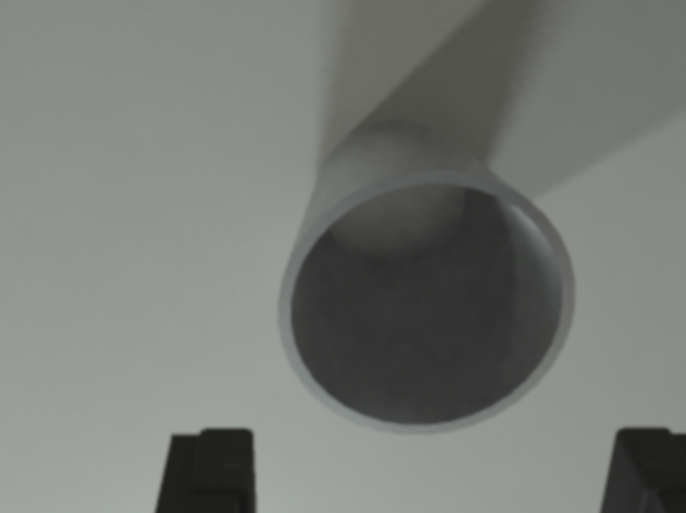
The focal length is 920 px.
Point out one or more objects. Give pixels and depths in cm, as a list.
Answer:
- cup (422, 286): 27.9 cm

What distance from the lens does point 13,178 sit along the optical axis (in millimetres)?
276

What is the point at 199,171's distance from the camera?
27.8 centimetres

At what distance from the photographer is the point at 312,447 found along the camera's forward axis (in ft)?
1.056

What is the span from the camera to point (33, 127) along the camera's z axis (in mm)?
270

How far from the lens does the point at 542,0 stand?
0.867 ft

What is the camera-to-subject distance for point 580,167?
28.5cm

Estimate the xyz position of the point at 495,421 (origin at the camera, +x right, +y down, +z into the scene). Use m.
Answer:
(0.053, 0.058, 0.321)

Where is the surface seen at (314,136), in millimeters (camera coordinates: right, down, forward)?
(-9, -35, 276)

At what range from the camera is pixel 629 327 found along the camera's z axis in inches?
12.14

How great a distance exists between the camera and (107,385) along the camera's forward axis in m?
0.307
